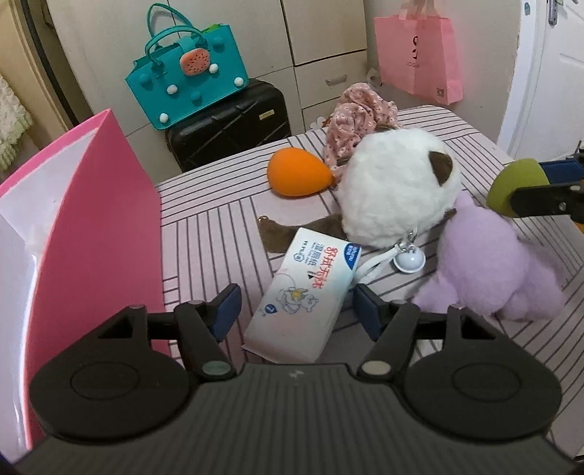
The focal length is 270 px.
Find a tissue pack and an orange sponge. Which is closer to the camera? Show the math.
Tissue pack: at (308, 288), depth ~ 14.8 cm
Orange sponge: at (299, 171), depth ~ 20.6 cm
Comparison: 14.8 < 20.6
Closer to the camera: tissue pack
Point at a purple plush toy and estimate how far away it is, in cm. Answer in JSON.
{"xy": [489, 266], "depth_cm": 12.4}
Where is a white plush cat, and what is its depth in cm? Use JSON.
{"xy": [398, 190], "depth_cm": 13.9}
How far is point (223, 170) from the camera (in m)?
0.268
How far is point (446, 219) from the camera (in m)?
0.156
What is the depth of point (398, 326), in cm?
8.5
